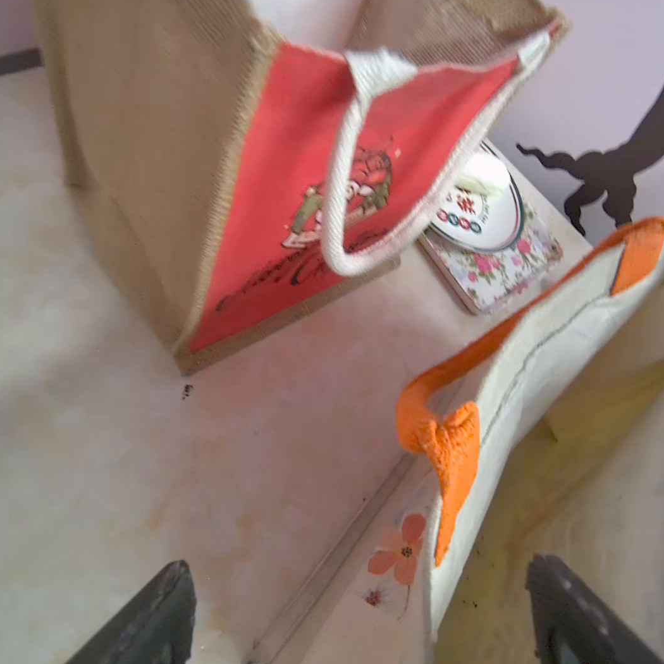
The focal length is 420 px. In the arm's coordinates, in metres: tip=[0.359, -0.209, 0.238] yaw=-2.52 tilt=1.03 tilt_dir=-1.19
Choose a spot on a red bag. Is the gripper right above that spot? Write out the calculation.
Red bag: at (271, 199)
Going straight down, the gripper lands at: (226, 598)
Gap right in the picture ~ -0.022 m (measured in the arm's xy plane; from this camera angle, the point appears right of the landing spot)
Gap up in the picture ~ 0.170 m
Picture right, in the arm's axes = (cos(yaw), sin(yaw)) = (cos(-2.52), sin(-2.52)) = (-0.813, -0.582)
Picture up, in the arm's axes = (-sin(yaw), cos(yaw)) = (0.582, -0.813)
Move = gap right * picture right + gap up * picture up = -0.022 * (-0.813, -0.582) + 0.170 * (0.582, -0.813) = (0.117, -0.125) m
Target = tip + move = (0.359, -0.209) + (0.117, -0.125) = (0.476, -0.334) m
Length of the move = sqrt(0.117**2 + (-0.125)**2) = 0.171 m
Lined up (within 0.02 m)? 0.171 >= 0.02, so no
